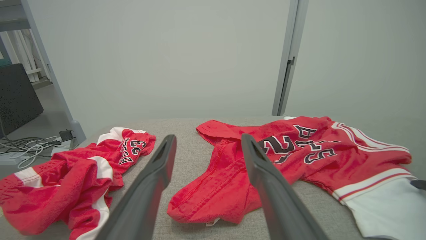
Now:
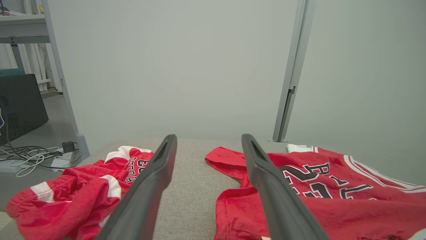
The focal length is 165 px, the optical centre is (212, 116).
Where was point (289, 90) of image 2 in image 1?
[288, 61]
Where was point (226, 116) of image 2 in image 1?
[223, 93]
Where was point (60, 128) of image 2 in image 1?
[56, 117]
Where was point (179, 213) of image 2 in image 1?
[176, 190]
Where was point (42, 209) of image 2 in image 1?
[29, 195]
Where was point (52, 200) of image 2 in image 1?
[40, 185]
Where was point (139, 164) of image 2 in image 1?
[133, 144]
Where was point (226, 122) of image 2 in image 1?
[223, 99]
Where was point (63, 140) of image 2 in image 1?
[59, 129]
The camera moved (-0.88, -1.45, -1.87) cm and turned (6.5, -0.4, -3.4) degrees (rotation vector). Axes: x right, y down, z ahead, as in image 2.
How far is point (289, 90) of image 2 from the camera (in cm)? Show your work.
Match in image 1: (288, 61)
Lens distortion: small
With the camera's turn undone = (288, 61) rotated by (-6.5, 0.4, 3.4) degrees = (290, 85)
Shift in y = 85 - 90 = -5 px, too small to triangulate
Depth ≈ 71.8 cm
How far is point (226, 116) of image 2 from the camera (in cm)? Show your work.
Match in image 1: (223, 93)
Lens distortion: small
With the camera's turn undone = (223, 93) rotated by (-6.5, 0.4, 3.4) degrees = (225, 113)
Shift in y = 113 - 116 = -3 px, too small to triangulate
Depth ≈ 74.3 cm
